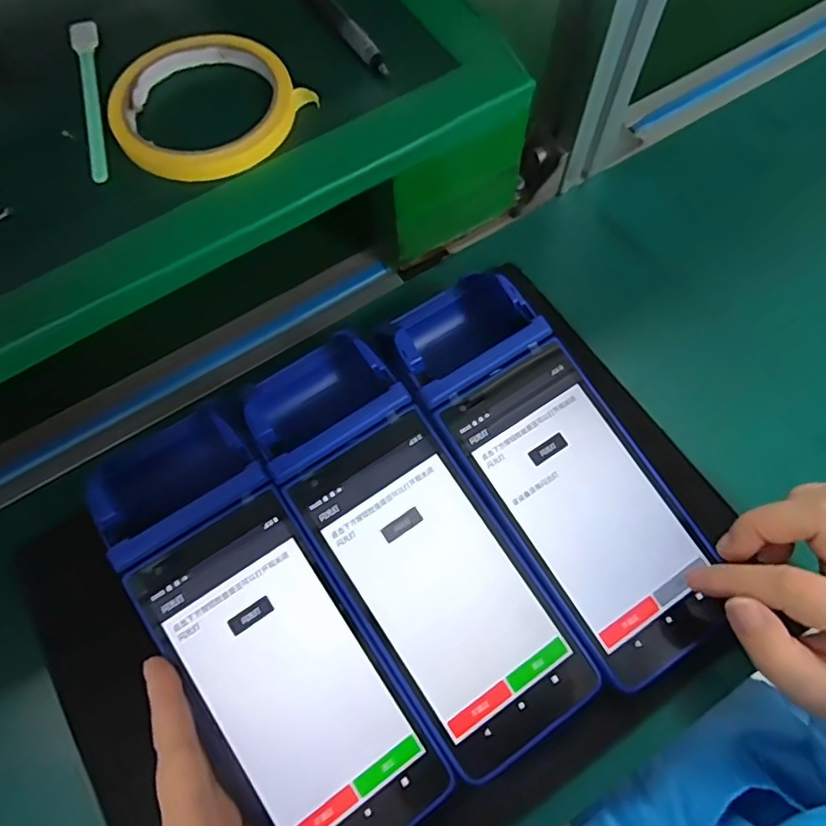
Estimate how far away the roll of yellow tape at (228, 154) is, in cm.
29.4
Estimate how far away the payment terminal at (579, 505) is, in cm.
30.0
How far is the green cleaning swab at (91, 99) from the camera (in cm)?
30.2
